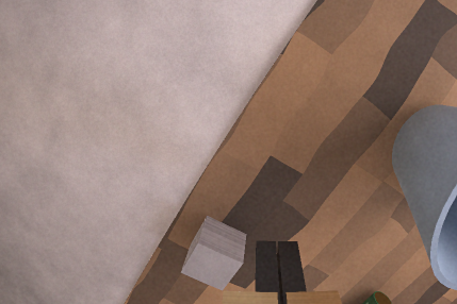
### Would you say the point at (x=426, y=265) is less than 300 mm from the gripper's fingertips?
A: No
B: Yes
B: Yes

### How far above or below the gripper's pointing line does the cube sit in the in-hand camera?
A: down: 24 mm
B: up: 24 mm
A: down: 24 mm

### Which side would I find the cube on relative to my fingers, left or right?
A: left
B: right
A: left

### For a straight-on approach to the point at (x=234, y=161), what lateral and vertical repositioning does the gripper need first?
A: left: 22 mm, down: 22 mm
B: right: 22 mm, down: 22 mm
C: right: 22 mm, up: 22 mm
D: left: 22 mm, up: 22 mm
D: left: 22 mm, up: 22 mm

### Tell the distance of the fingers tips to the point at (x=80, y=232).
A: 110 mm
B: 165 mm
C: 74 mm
B: 165 mm

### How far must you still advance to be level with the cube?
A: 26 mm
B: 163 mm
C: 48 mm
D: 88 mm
A: 26 mm

